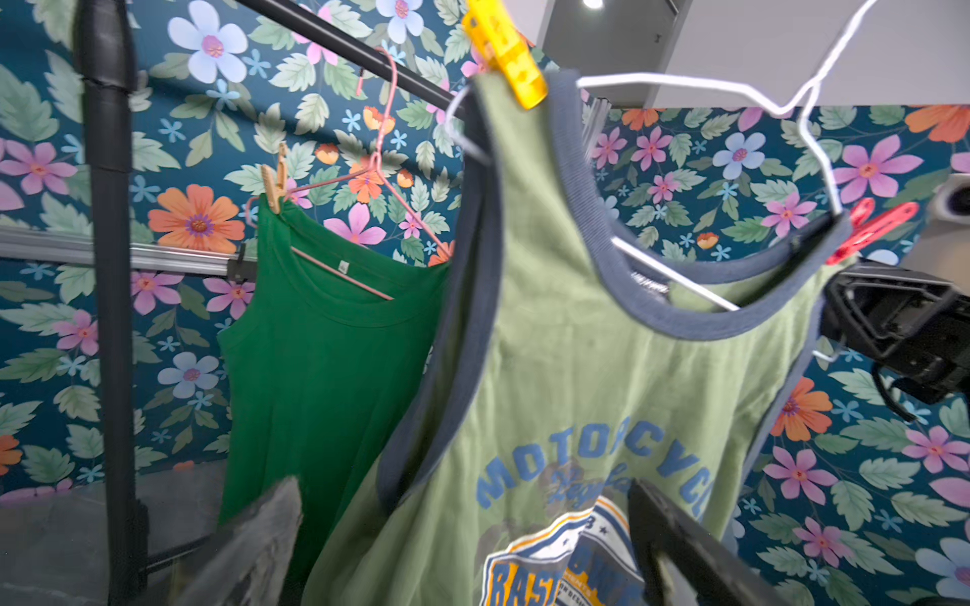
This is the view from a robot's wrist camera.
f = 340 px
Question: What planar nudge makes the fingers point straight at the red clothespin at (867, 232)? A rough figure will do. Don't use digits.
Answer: Two hundred ninety-three millimetres right, twenty-one millimetres up.

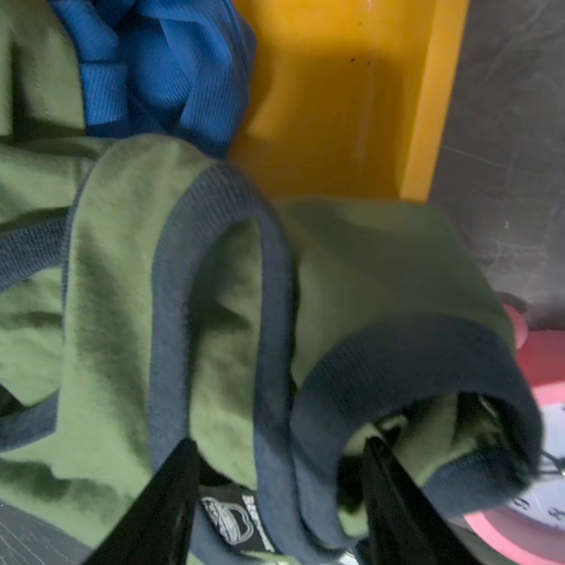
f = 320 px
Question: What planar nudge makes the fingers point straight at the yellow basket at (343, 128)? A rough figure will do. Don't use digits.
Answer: Thirty-four millimetres right, seventy-nine millimetres up.

